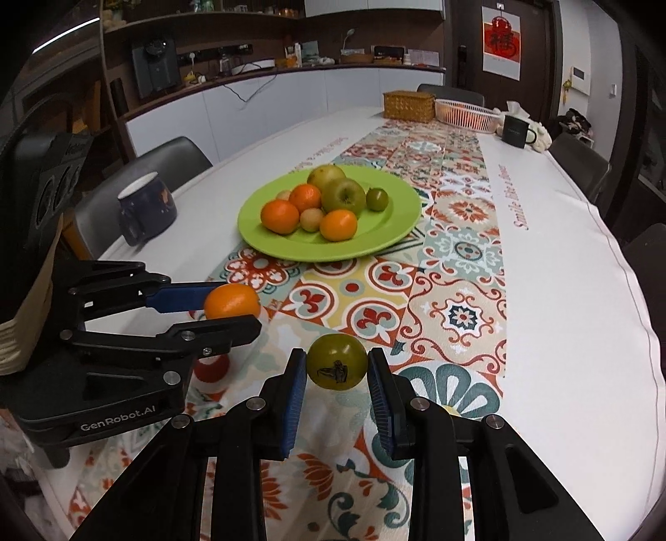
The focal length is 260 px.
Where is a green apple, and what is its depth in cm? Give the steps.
Pixel: (345, 194)
Edge pixels: (321, 193), (365, 199)
Size in the image = √((365 − 321)² + (199 − 193)²) = 44 px
True size ≈ 4.7 cm
Depth = focal length × true size / size in the image = 260 × 4.7 / 44 = 27.8 cm
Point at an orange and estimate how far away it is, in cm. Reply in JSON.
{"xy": [281, 217], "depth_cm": 25.2}
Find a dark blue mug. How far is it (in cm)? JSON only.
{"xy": [146, 202], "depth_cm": 28.5}
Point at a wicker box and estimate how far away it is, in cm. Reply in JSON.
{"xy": [401, 104], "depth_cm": 67.4}
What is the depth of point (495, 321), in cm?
18.9
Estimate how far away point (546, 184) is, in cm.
39.0
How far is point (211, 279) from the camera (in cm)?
24.8
